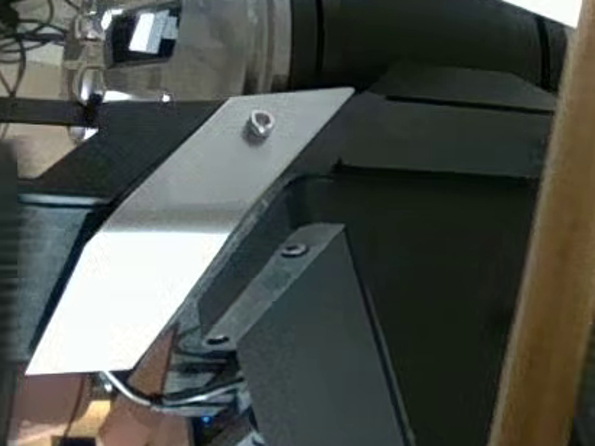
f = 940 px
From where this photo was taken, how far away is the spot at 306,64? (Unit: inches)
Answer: 15.2
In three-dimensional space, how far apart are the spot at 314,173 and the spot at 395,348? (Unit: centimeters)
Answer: 6.8
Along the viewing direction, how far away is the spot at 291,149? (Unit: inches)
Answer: 13.3
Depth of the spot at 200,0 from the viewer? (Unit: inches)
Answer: 16.5
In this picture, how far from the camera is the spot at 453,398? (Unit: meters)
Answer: 0.308
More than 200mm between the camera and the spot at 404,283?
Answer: yes
